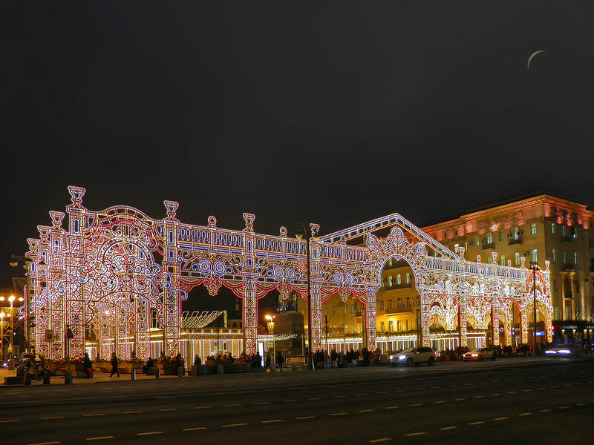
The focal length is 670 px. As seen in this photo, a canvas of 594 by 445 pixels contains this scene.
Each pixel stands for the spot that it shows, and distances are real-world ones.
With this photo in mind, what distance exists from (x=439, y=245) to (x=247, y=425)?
4669cm

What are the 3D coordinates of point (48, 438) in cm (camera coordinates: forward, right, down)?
(1270, -473, 412)

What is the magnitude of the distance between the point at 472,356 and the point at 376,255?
1224cm

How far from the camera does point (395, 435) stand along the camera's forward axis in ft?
42.2

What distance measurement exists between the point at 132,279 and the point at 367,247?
66.2 feet

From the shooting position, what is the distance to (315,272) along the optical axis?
48125mm

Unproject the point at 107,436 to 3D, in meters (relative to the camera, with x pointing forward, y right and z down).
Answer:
(13.01, -3.70, 4.18)

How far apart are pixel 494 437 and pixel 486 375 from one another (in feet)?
68.6

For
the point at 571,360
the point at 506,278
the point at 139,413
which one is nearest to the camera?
the point at 139,413

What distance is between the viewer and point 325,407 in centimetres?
1806

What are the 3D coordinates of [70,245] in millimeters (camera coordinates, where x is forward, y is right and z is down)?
(37188, -12614, 1305)

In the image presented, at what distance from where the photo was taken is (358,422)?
48.6ft

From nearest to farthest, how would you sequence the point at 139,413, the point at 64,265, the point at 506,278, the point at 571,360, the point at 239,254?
the point at 139,413
the point at 64,265
the point at 239,254
the point at 571,360
the point at 506,278

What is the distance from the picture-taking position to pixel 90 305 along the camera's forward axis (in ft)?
128

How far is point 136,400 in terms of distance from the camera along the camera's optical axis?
21281 mm

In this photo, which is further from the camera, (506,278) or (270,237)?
(506,278)

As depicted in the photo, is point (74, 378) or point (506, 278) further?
point (506, 278)

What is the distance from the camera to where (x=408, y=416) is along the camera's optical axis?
15.8 meters

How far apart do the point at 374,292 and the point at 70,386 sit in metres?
27.5

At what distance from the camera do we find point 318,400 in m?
20.4

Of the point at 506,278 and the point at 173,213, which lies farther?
the point at 506,278

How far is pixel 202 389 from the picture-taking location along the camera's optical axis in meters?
26.5

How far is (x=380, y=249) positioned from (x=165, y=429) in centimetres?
4066
